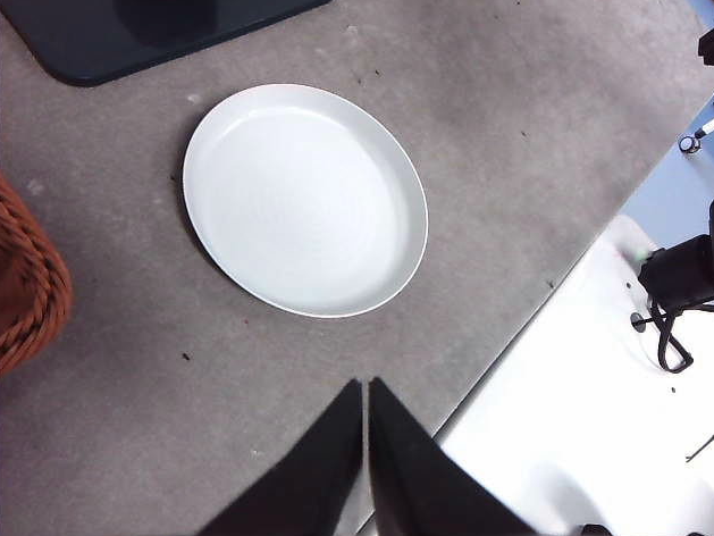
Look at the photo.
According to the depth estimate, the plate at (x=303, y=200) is 38.9 centimeters from the camera.
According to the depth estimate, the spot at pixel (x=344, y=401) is 10.9 centimeters from the camera.
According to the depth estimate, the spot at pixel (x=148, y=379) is 30.8 centimeters from the camera.
